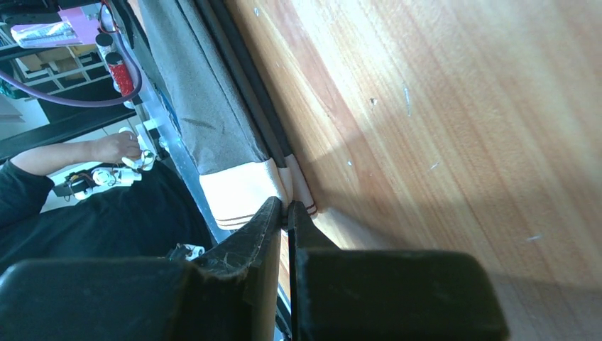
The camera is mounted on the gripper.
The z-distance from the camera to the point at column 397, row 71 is 7.4 centimetres.
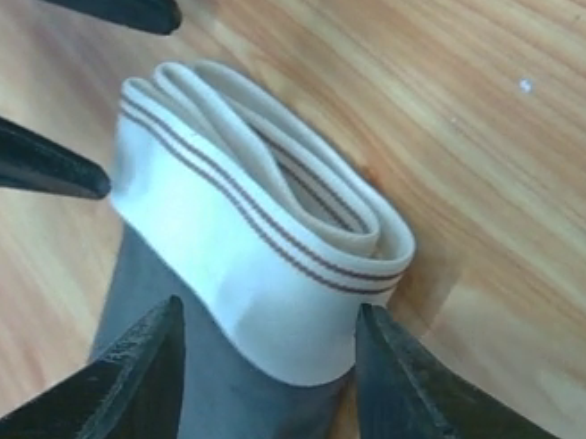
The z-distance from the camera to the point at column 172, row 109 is 17.0 centimetres.
